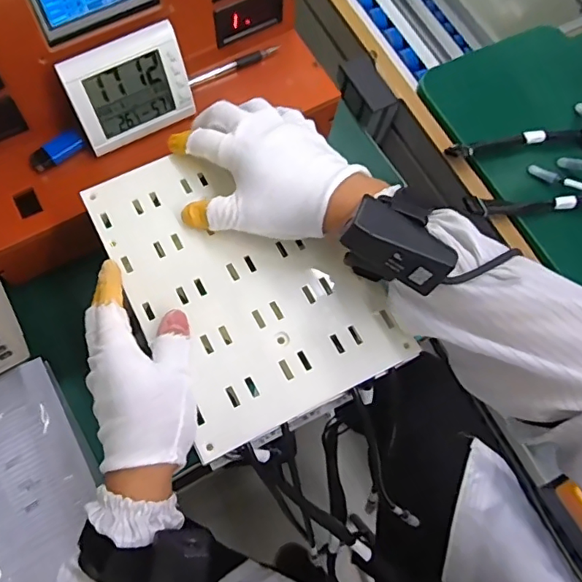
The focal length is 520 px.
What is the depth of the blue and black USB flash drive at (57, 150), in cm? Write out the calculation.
Opposite edges: (32, 167), (81, 135)
Real size ≈ 5.8 cm
Apparent size = √((81 − 32)² + (167 − 135)²) = 59 px
Distance from the camera = focal length × real size ÷ apparent size = 520 × 5.8 ÷ 59 = 51.1 cm
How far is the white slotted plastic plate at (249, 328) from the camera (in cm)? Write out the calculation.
Opposite edges: (171, 155), (303, 416)
Real size ≈ 22.5 cm
Apparent size = √((303 − 171)² + (416 − 155)²) = 292 px
Distance from the camera = focal length × real size ÷ apparent size = 520 × 22.5 ÷ 292 = 40.1 cm
